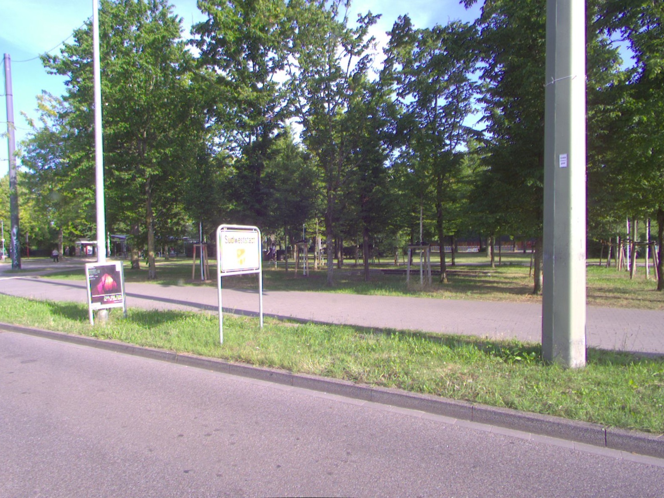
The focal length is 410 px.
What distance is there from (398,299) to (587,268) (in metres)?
5.41

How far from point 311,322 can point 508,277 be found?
506 inches

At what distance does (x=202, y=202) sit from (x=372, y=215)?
266 inches

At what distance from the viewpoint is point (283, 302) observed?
9.71 meters

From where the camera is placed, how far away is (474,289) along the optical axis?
40.4ft

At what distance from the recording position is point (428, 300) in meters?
9.76

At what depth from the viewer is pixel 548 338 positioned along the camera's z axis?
19.5ft

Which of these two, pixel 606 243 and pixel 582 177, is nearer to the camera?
pixel 582 177

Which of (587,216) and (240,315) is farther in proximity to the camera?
(240,315)

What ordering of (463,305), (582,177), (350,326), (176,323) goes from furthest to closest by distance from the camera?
(463,305)
(176,323)
(350,326)
(582,177)

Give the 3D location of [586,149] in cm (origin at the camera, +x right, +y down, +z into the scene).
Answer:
(281, -106, 472)

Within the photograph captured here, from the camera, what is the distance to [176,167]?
1797 cm

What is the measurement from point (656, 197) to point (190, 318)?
12.4 metres

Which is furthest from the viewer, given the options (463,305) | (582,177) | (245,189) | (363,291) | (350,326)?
(245,189)

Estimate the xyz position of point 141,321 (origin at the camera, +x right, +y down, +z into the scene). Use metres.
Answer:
(-3.70, 1.36, 7.68)

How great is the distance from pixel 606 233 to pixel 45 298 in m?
14.6

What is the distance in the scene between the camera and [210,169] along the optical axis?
630 inches

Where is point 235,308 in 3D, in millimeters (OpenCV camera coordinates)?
(-2004, 1181, 8328)

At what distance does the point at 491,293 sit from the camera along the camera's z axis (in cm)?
1115

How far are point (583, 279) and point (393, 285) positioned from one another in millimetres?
8192

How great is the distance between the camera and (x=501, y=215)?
33.4 ft

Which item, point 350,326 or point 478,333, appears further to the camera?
point 350,326

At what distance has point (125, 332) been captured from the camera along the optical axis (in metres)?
6.91
